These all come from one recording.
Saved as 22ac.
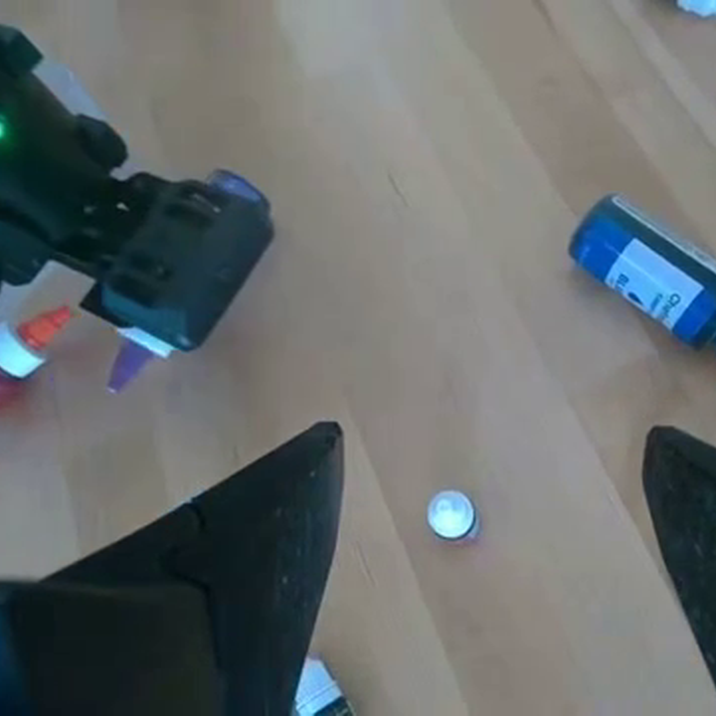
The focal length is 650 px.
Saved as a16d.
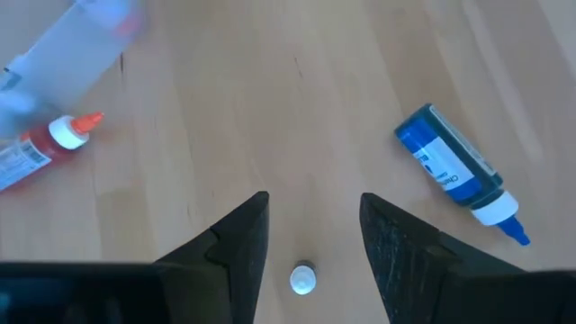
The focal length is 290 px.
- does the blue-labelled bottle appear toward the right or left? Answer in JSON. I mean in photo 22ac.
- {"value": "right"}
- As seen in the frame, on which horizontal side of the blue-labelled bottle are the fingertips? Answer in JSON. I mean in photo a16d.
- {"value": "left"}
